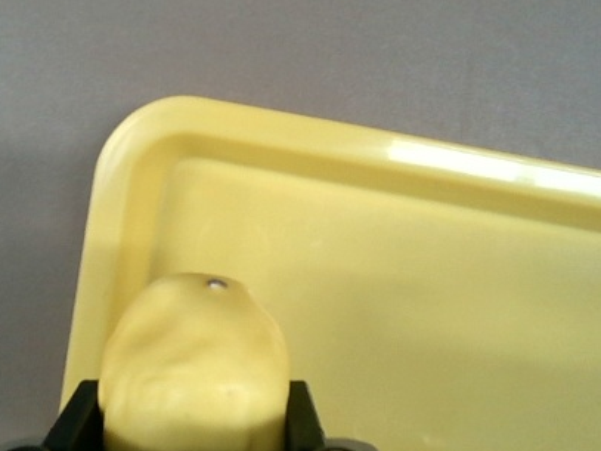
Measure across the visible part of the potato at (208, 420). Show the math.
Actual span ≈ 4.4 cm
Opposite edges: (104, 420), (284, 420)
Span in pixels = 284 - 104 = 180 px
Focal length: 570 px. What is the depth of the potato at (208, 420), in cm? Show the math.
Depth = focal length × actual span / span in pixels = 570 × 4.4 / 180 = 13.9 cm
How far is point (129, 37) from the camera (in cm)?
25.6
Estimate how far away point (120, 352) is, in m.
0.147
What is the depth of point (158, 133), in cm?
23.9
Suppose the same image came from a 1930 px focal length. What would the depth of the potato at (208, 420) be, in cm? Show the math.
Depth = focal length × actual span / span in pixels = 1930 × 4.4 / 180 = 47.2 cm
